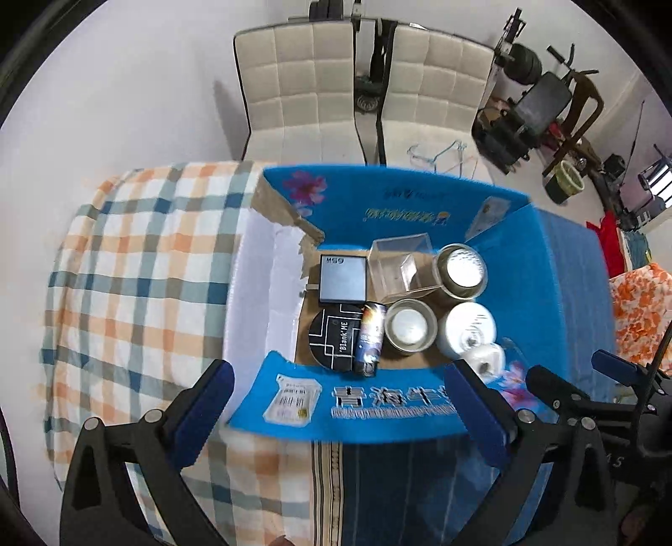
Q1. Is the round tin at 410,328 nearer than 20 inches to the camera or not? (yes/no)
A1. Yes

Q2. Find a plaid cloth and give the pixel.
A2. 139,273

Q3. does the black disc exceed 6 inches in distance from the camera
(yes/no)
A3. Yes

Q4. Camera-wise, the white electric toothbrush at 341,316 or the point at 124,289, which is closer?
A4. Can't see any white electric toothbrush

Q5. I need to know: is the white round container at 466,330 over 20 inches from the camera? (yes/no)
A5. No

